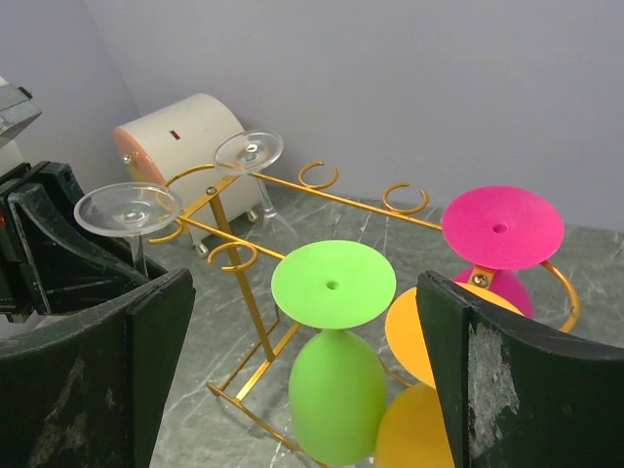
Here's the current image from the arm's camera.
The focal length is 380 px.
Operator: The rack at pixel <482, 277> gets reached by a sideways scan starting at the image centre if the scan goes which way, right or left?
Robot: right
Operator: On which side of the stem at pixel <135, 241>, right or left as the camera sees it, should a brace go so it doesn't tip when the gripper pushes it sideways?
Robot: left
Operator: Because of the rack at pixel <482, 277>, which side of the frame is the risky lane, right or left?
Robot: right
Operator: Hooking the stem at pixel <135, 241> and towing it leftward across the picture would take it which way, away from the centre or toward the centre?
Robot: away from the centre
